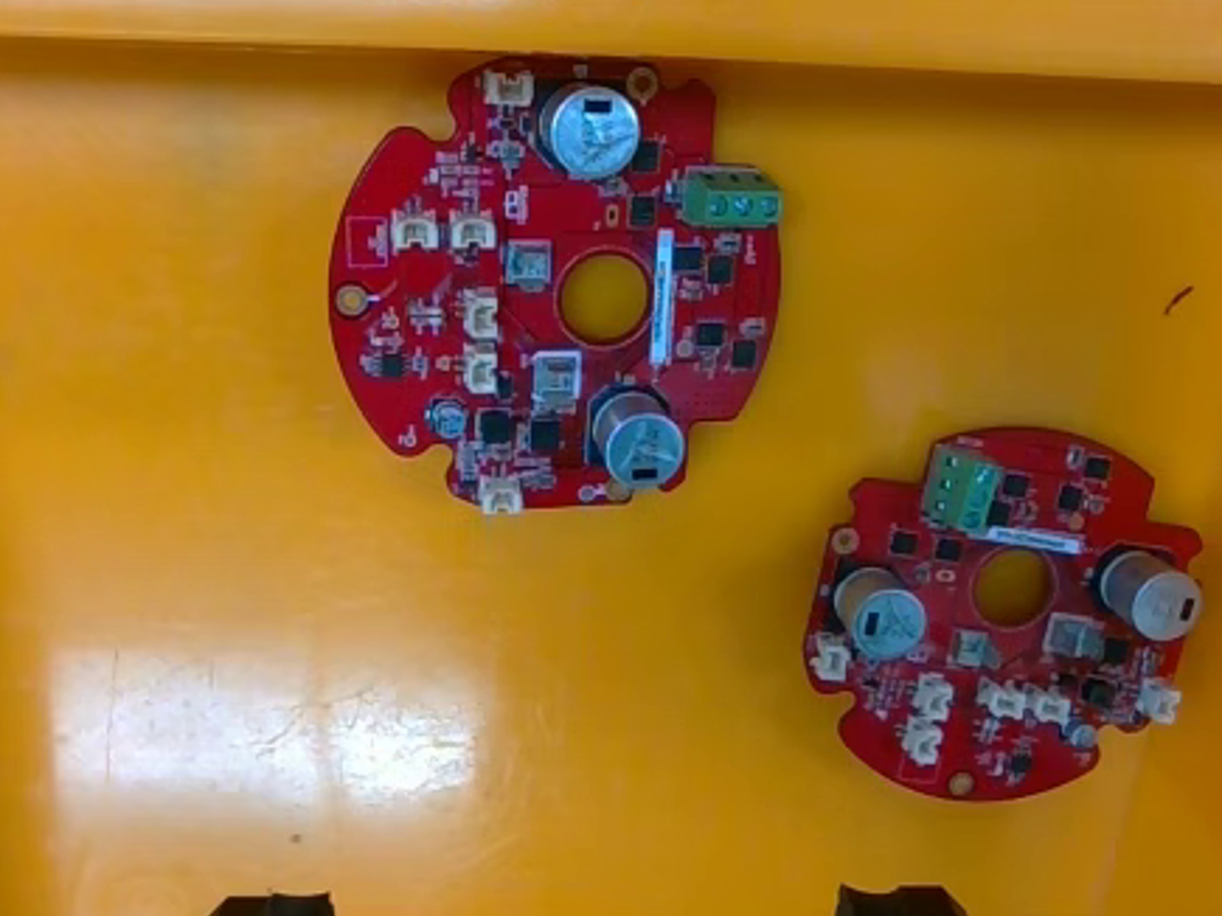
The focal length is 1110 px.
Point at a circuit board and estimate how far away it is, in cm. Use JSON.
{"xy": [894, 611], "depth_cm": 23.2}
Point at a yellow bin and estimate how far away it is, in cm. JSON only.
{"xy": [1026, 29], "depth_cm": 15.5}
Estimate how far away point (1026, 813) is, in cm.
28.5
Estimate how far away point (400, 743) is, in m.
0.27
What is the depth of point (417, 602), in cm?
25.3
